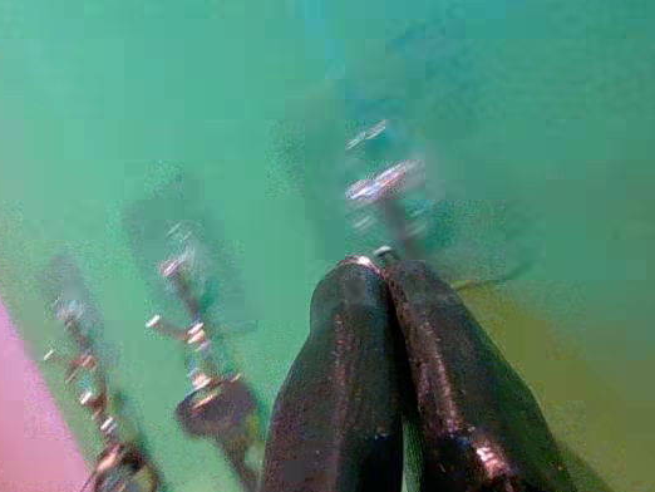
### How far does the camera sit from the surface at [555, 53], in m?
0.09 meters.

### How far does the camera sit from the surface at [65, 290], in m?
0.25 meters.

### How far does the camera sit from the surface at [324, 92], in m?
0.12 meters.

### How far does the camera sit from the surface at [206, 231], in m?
0.16 meters.

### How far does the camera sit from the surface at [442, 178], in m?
0.11 meters.

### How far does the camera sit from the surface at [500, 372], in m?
0.07 meters.

